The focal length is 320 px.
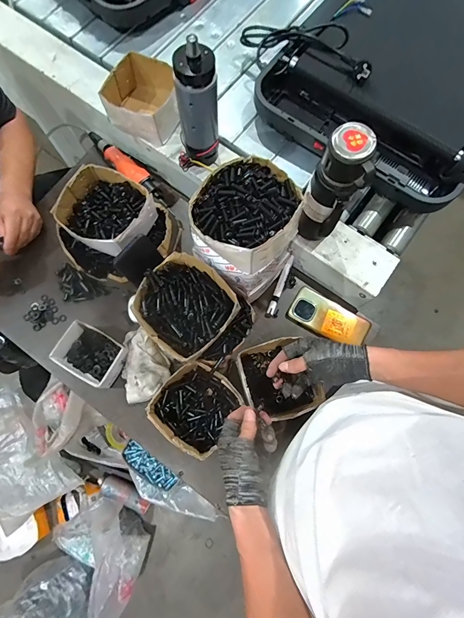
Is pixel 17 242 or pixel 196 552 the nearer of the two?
pixel 17 242

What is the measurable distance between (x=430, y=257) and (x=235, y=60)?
1291mm

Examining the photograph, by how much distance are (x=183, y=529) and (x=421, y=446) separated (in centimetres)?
113.5

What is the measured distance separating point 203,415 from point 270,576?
28.8 cm

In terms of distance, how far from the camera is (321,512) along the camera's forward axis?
35.0 cm

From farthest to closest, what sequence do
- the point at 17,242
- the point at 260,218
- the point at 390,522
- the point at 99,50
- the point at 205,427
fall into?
the point at 99,50
the point at 17,242
the point at 205,427
the point at 260,218
the point at 390,522

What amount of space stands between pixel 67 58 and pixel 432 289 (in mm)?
1680

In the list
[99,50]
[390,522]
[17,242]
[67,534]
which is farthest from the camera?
[67,534]

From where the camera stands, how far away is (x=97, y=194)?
0.64 metres

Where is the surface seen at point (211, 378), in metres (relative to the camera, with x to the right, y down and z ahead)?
(-0.041, 0.137, 0.641)

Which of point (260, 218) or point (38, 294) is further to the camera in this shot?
point (38, 294)

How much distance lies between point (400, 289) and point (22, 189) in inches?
57.69

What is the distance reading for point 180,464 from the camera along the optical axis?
2.023 feet

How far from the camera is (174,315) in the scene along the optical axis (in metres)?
0.56

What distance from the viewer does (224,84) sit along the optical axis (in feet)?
2.50

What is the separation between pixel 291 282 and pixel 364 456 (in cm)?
41.4

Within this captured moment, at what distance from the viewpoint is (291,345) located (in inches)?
21.03

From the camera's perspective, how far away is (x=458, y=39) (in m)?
0.90

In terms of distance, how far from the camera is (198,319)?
555mm

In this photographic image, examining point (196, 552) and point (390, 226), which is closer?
point (390, 226)

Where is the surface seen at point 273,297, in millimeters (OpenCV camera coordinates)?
(88, -25, 694)

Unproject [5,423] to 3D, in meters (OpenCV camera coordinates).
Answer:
(-0.760, 0.384, 1.083)

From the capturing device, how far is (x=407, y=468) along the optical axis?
0.31 m
